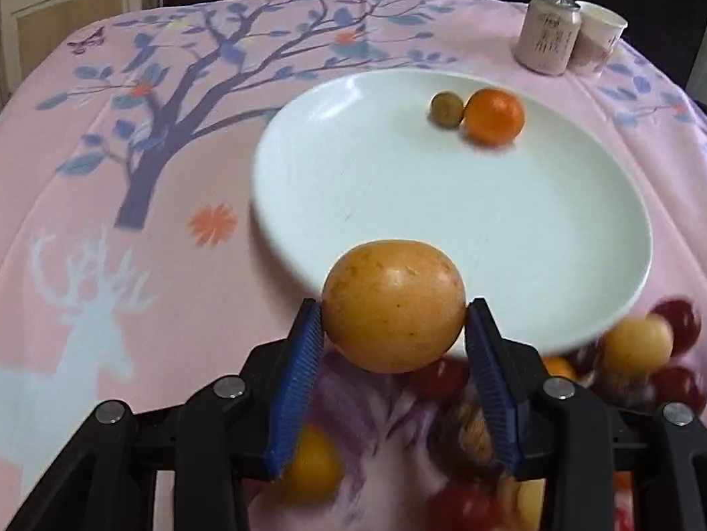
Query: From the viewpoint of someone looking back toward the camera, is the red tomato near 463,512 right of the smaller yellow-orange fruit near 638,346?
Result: Yes
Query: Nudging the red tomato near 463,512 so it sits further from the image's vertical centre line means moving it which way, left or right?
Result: Right
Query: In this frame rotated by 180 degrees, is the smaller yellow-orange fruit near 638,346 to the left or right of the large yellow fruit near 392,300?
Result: Left
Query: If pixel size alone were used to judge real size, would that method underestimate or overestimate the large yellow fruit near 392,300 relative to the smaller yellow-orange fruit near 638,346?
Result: Overestimate
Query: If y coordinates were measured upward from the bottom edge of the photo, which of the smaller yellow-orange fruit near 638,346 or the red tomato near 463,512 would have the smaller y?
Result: The red tomato
